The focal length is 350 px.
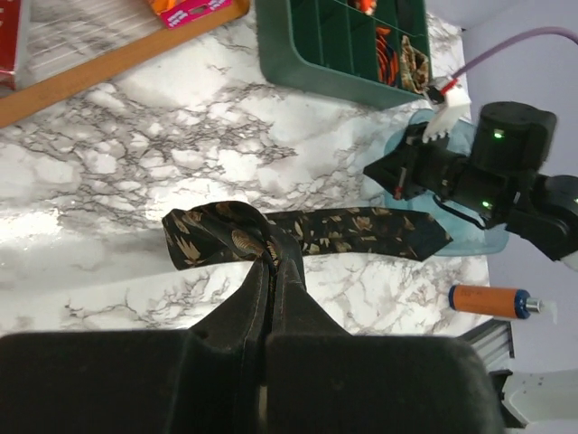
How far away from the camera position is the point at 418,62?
23.82 inches

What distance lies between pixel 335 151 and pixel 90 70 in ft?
1.150

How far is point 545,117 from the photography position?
0.342m

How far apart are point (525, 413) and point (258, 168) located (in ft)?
1.820

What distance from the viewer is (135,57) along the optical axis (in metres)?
0.367

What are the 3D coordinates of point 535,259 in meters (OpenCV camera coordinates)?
(0.568, 0.090, 0.816)

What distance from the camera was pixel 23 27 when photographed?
0.930 feet

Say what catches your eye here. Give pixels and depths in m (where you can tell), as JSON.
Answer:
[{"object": "tie", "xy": [361, 231]}, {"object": "orange tube", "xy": [488, 299], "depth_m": 0.674}]

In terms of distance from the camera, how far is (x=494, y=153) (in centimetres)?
36.6

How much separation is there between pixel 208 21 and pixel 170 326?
0.360 m

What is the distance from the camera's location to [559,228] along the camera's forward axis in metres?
0.346

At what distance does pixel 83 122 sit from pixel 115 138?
0.105ft

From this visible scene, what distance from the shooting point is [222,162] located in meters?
0.446

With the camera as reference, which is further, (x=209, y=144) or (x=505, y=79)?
(x=505, y=79)

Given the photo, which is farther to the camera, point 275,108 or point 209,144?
point 275,108

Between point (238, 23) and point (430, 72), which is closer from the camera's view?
point (238, 23)

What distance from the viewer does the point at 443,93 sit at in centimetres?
40.4

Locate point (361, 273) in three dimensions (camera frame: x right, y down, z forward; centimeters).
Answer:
(11.6, 8.6, 58.4)
